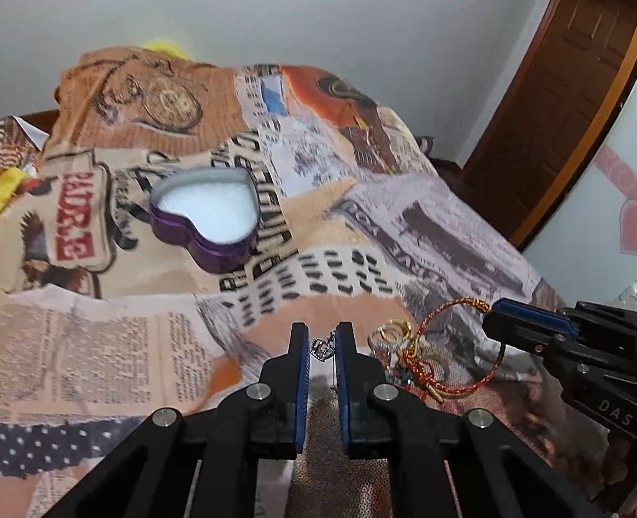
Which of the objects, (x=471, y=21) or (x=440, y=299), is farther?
(x=471, y=21)

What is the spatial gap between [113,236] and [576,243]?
1.342 m

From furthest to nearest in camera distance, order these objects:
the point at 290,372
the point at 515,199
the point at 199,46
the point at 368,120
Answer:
the point at 515,199 → the point at 199,46 → the point at 368,120 → the point at 290,372

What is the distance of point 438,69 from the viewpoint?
144.2 centimetres

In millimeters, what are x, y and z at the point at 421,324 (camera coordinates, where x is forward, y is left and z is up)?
(194, -69, -44)

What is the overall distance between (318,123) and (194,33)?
99.6cm

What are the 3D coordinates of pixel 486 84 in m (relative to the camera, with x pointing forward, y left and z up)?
(1.597, -1.128, 1.172)

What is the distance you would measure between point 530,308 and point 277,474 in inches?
6.48

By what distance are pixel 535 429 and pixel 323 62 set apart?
5.092ft

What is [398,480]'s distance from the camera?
0.168ft

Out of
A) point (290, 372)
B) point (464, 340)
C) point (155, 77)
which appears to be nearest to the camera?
point (290, 372)

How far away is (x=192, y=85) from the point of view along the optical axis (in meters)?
0.528

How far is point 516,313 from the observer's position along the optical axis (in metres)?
0.149

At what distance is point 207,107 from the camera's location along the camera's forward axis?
20.54 inches

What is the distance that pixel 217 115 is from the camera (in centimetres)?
52.9

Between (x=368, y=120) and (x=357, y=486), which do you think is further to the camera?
(x=368, y=120)

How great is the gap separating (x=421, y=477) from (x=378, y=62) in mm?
1695

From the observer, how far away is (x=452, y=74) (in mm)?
1491

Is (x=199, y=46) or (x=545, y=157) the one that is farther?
(x=545, y=157)

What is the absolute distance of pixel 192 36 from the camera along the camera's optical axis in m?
0.955

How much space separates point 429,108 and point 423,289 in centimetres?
182.8

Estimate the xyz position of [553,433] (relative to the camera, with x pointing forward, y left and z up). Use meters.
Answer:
(0.124, -0.144, -0.109)

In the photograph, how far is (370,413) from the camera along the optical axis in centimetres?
7.3
